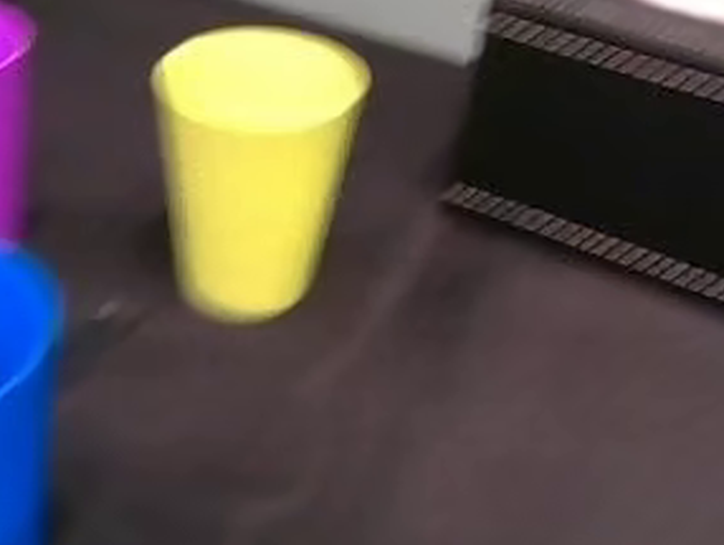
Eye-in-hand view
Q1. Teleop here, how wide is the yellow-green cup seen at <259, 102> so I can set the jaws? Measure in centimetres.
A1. The yellow-green cup seen at <259, 102> has a width of 5.7 centimetres.

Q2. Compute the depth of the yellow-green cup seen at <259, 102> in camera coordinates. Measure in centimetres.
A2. The z-distance from the camera to the yellow-green cup seen at <259, 102> is 34.7 centimetres.

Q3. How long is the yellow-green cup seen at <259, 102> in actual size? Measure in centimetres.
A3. Along its longest axis, the yellow-green cup seen at <259, 102> measures 9.9 centimetres.

